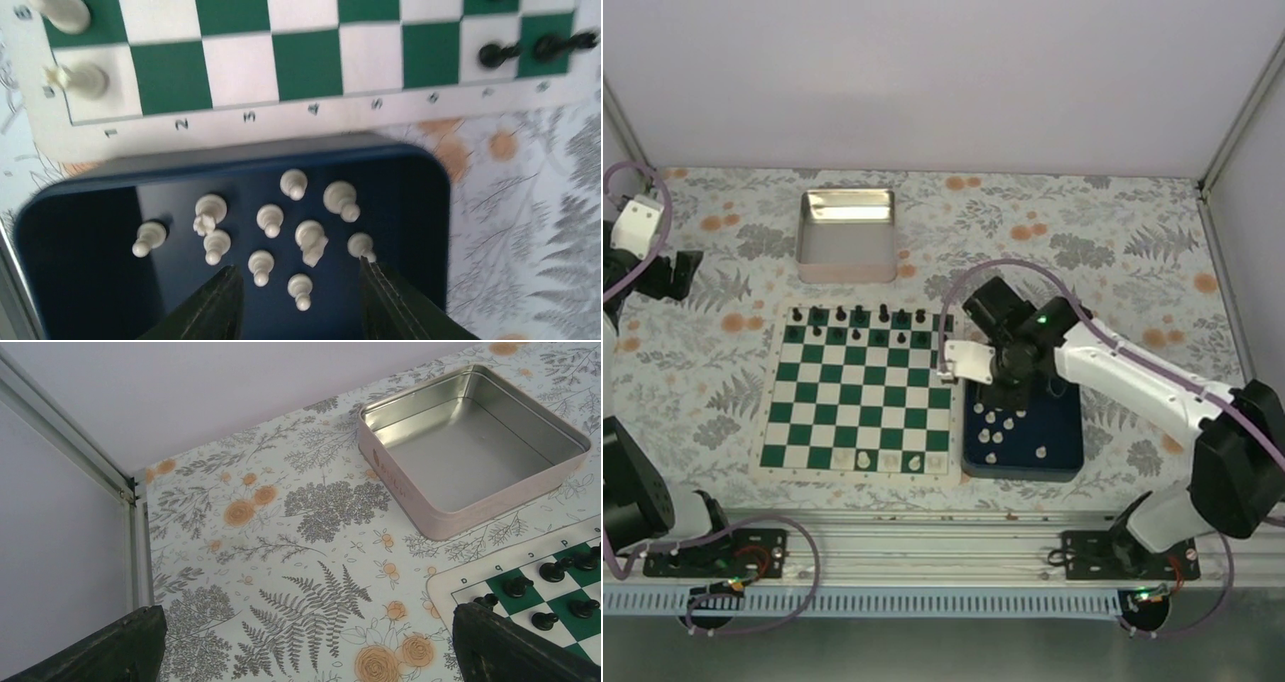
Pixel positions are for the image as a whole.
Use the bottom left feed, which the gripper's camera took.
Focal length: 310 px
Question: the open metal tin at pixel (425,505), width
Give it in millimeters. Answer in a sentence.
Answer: The breadth of the open metal tin at pixel (425,505) is about 194 millimeters.

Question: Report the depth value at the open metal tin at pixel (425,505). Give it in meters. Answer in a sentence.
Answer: From where the picture was taken, the open metal tin at pixel (425,505) is about 0.305 meters away.

